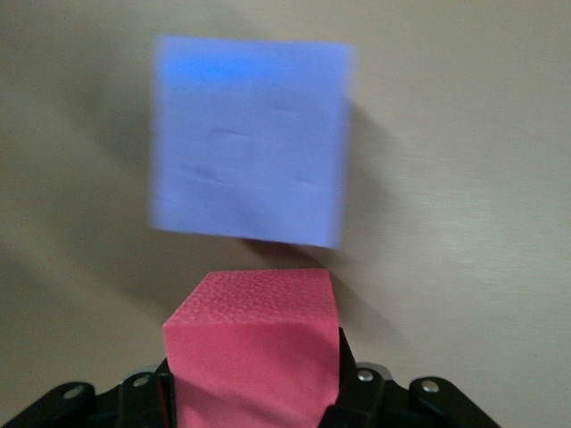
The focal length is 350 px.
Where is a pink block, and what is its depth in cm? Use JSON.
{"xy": [252, 338], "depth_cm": 11.2}
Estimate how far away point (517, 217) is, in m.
0.157
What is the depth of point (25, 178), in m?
0.185
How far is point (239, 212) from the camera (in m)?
0.108
